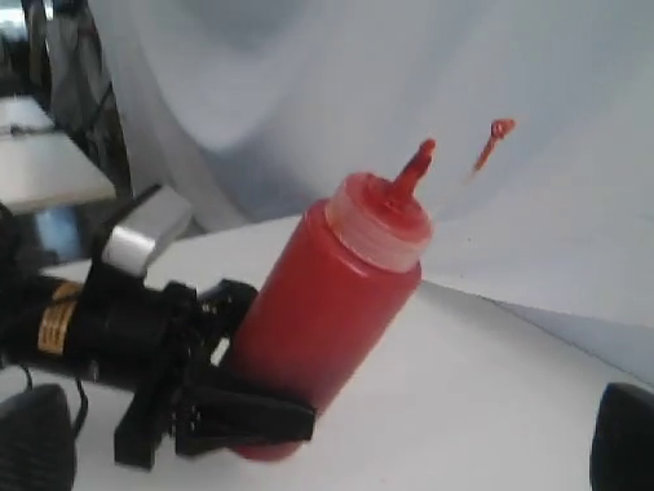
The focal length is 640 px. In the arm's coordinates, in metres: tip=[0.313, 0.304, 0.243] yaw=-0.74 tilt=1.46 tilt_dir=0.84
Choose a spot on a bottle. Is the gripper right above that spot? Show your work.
Bottle: at (323, 324)
Spot straight below the gripper: below the picture
Gap right in the picture ~ -0.001 m
Gap up in the picture ~ 0.175 m
Picture right, in the arm's axes = (cos(yaw), sin(yaw)) = (cos(-0.74), sin(-0.74)) = (0.738, -0.674)
Picture up, in the arm's axes = (-sin(yaw), cos(yaw)) = (0.674, 0.738)
Move = gap right * picture right + gap up * picture up = -0.001 * (0.738, -0.674) + 0.175 * (0.674, 0.738) = (0.117, 0.130) m
Goal = tip + move = (0.313, 0.304) + (0.117, 0.130) = (0.430, 0.434) m
Length of the move = sqrt(0.117**2 + 0.130**2) = 0.175 m
Lined up (within 0.02 m)? 0.175 >= 0.02, so no
